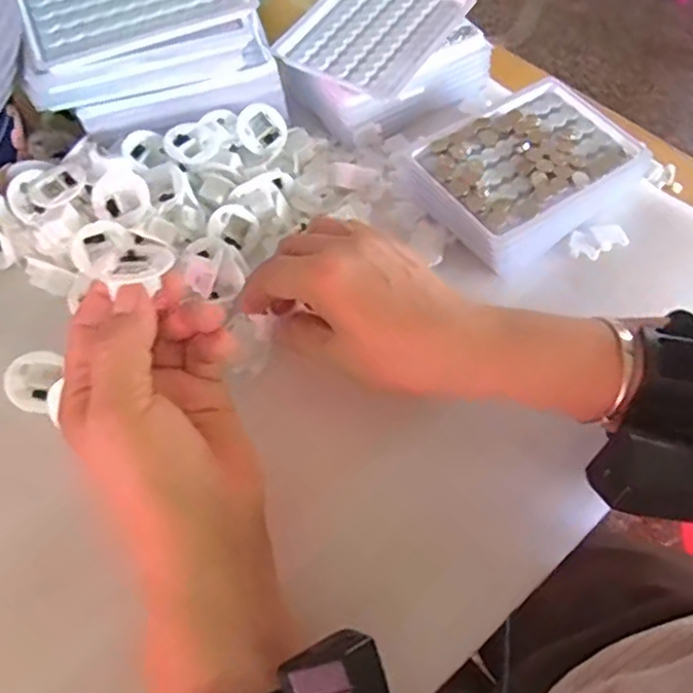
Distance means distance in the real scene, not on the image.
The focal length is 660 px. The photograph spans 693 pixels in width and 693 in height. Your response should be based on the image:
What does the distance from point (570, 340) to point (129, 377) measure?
191 mm

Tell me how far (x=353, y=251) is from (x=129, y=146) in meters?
0.198

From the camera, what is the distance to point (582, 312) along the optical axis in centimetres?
39.0

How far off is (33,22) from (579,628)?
529 mm

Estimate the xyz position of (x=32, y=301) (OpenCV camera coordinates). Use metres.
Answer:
(-0.192, -0.027, 0.427)

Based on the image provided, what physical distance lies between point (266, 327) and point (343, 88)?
0.180 meters

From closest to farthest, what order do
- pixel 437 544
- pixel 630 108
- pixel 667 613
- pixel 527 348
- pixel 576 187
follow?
pixel 527 348 < pixel 437 544 < pixel 576 187 < pixel 667 613 < pixel 630 108

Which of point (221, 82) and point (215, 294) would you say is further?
point (221, 82)

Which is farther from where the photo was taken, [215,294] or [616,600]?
[616,600]

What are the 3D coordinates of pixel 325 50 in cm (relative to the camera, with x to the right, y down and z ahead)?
(-1.3, -20.2, 45.6)

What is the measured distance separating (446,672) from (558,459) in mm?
118

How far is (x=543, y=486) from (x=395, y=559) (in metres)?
0.086

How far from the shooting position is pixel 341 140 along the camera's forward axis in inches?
18.68

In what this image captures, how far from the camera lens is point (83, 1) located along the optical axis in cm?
42.6

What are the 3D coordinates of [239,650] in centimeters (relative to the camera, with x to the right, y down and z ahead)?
(-4.1, 11.8, 25.7)

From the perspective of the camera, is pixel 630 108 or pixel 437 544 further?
pixel 630 108

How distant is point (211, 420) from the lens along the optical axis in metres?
0.309

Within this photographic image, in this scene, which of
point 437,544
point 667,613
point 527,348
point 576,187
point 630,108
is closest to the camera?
point 527,348

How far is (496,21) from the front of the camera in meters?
1.674

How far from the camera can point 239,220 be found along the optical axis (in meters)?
0.427

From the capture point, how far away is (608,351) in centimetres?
29.0

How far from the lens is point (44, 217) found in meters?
0.391

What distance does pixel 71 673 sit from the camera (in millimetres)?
324
